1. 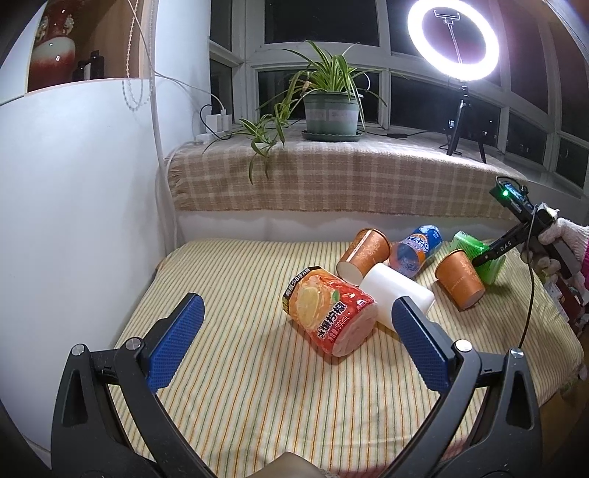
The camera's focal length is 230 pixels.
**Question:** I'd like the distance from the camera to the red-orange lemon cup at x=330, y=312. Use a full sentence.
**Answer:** Relative to the camera, the red-orange lemon cup at x=330, y=312 sits at a depth of 221 mm.

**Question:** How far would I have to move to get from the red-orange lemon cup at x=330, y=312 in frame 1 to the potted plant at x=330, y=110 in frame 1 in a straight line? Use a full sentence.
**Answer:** The 3D distance between the red-orange lemon cup at x=330, y=312 in frame 1 and the potted plant at x=330, y=110 in frame 1 comes to 417 mm.

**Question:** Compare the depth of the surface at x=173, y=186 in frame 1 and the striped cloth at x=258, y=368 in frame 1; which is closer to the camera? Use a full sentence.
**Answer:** Of the surface at x=173, y=186 in frame 1 and the striped cloth at x=258, y=368 in frame 1, the lower depth value goes to the striped cloth at x=258, y=368 in frame 1.

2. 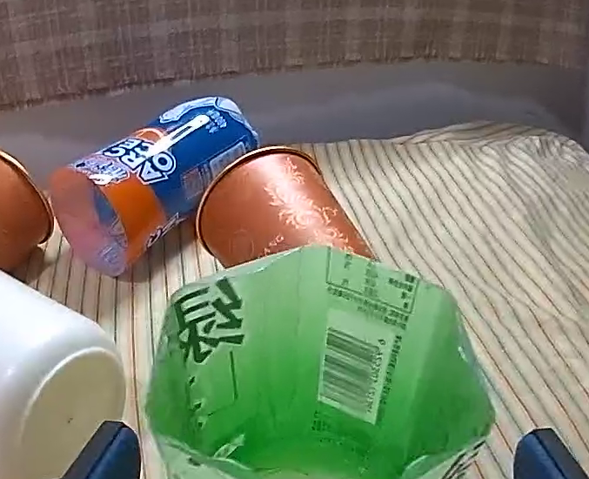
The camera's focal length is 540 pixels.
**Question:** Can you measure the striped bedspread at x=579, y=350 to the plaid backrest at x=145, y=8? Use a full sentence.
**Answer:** Between the striped bedspread at x=579, y=350 and the plaid backrest at x=145, y=8, the distance is 335 mm.

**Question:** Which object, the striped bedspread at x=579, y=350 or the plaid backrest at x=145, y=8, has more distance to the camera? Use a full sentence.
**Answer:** Between the striped bedspread at x=579, y=350 and the plaid backrest at x=145, y=8, the one lying at greater depth is the plaid backrest.

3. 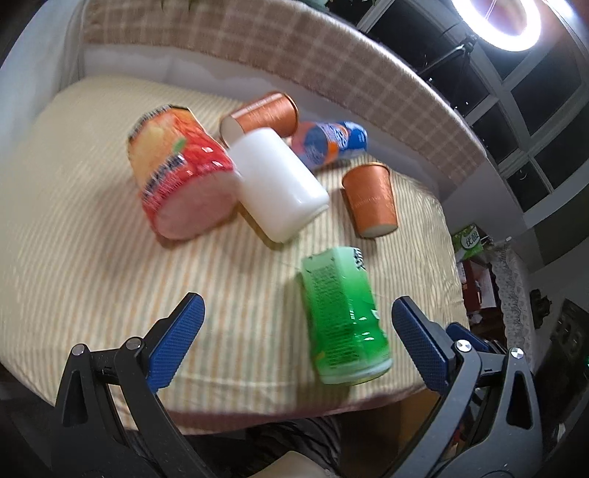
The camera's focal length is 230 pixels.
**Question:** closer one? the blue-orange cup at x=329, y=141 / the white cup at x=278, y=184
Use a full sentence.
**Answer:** The nearer to the camera, of the blue-orange cup at x=329, y=141 and the white cup at x=278, y=184, is the white cup.

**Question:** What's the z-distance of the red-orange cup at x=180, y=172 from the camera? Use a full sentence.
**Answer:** Along the camera's viewing axis, the red-orange cup at x=180, y=172 is 127 mm out.

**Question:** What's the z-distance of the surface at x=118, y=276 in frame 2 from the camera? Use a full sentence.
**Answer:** The camera sees the surface at x=118, y=276 in frame 2 at a depth of 282 mm.

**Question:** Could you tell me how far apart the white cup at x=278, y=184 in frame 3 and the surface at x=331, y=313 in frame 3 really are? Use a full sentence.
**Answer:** The direct distance between the white cup at x=278, y=184 in frame 3 and the surface at x=331, y=313 in frame 3 works out to 115 mm.

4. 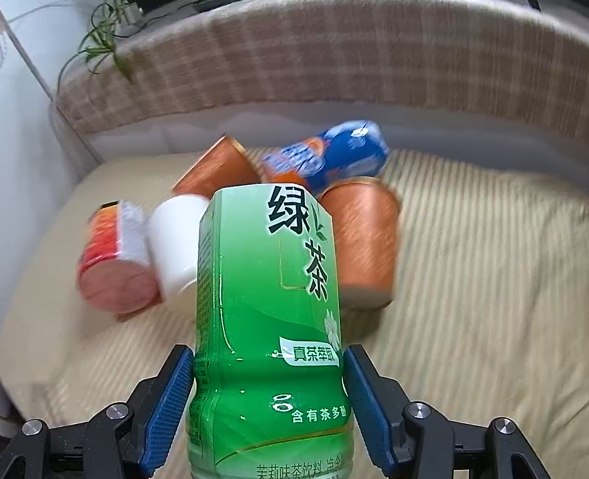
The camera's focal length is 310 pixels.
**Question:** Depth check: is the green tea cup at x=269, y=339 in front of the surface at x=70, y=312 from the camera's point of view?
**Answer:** Yep

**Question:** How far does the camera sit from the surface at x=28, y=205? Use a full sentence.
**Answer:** The camera is separated from the surface at x=28, y=205 by 432 mm.

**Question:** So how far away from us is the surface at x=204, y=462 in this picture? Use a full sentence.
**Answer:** In this image, the depth of the surface at x=204, y=462 is roughly 75 mm.

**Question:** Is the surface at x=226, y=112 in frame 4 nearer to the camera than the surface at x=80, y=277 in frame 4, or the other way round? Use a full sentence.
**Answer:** Depth-wise, of the surface at x=80, y=277 in frame 4 and the surface at x=226, y=112 in frame 4, the nearer is the surface at x=80, y=277 in frame 4.

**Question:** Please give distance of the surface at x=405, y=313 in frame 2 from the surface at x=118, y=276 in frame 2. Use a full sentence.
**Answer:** From the surface at x=405, y=313 in frame 2 to the surface at x=118, y=276 in frame 2 it is 209 mm.

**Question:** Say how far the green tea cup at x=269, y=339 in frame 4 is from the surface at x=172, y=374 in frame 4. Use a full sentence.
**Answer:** The distance separating the green tea cup at x=269, y=339 in frame 4 and the surface at x=172, y=374 in frame 4 is roughly 34 mm.

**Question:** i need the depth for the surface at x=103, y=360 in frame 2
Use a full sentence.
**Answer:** From the lens, the surface at x=103, y=360 in frame 2 is about 176 mm away.

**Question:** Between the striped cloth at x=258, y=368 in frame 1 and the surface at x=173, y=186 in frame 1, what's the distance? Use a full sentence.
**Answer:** The direct distance between the striped cloth at x=258, y=368 in frame 1 and the surface at x=173, y=186 in frame 1 works out to 416 mm.

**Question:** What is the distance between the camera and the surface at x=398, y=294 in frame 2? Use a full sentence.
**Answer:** From the lens, the surface at x=398, y=294 in frame 2 is about 111 mm away.

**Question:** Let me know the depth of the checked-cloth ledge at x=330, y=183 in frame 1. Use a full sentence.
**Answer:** The picture puts the checked-cloth ledge at x=330, y=183 in frame 1 at a depth of 430 mm.

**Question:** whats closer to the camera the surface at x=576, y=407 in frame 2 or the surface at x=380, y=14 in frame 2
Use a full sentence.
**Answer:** Looking at the surface at x=576, y=407 in frame 2 and the surface at x=380, y=14 in frame 2, the camera sits closer to the surface at x=576, y=407 in frame 2.

